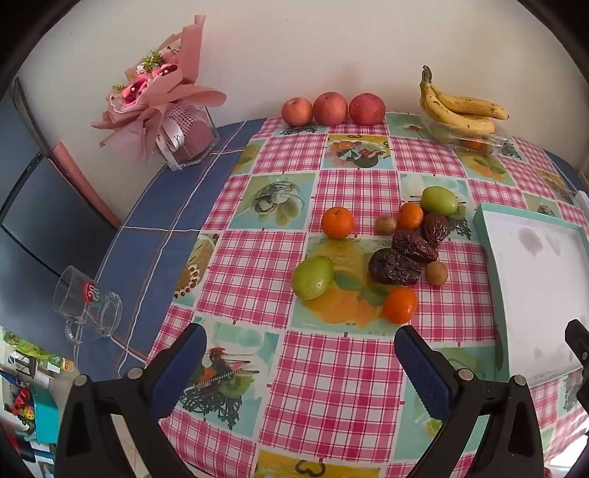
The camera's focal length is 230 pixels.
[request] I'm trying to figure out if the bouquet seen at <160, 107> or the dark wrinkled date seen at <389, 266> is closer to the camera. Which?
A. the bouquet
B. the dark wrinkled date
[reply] B.
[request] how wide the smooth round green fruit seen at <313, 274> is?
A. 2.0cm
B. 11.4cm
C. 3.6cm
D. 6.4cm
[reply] C.
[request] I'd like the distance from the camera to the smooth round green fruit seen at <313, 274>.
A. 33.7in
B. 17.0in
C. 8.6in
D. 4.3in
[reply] C.
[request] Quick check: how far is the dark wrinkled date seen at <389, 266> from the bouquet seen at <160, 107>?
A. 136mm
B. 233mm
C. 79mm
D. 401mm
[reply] D.
